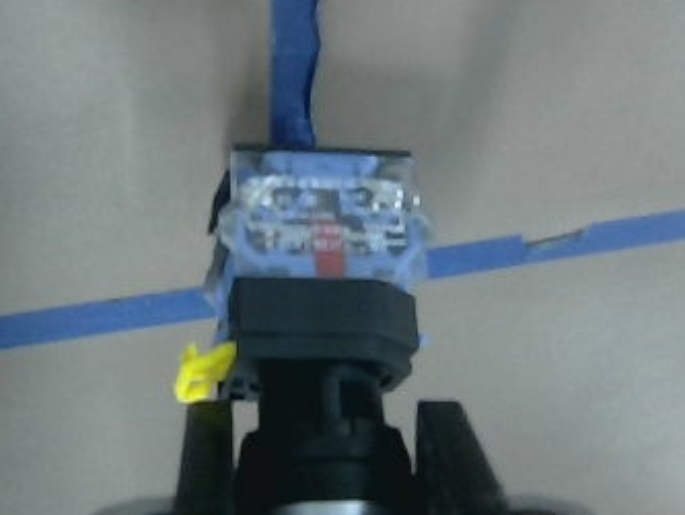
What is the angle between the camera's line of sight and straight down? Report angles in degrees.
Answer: 46°
